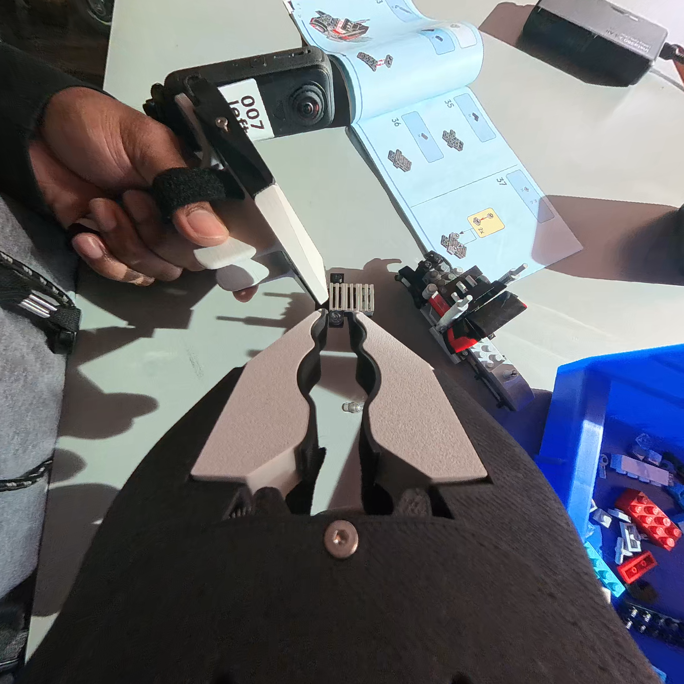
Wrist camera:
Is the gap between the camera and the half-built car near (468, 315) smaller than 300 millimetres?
Yes
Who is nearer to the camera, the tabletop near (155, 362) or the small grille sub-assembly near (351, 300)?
Of the tabletop near (155, 362) and the small grille sub-assembly near (351, 300), the one in front from the camera's view is the small grille sub-assembly.
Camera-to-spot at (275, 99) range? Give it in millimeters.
In camera coordinates, the spot at (275, 99) has a depth of 200 millimetres.
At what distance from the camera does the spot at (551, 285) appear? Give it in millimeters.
The camera is separated from the spot at (551, 285) by 238 millimetres.
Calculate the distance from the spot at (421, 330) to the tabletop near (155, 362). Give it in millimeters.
The tabletop near (155, 362) lies at a distance from the spot at (421, 330) of about 199 millimetres.
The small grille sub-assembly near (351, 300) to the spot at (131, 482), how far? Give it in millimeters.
As the crow flies, the small grille sub-assembly near (351, 300) to the spot at (131, 482) is 119 millimetres.
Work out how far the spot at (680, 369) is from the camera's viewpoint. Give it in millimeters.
The distance between the lens and the spot at (680, 369) is 144 millimetres.
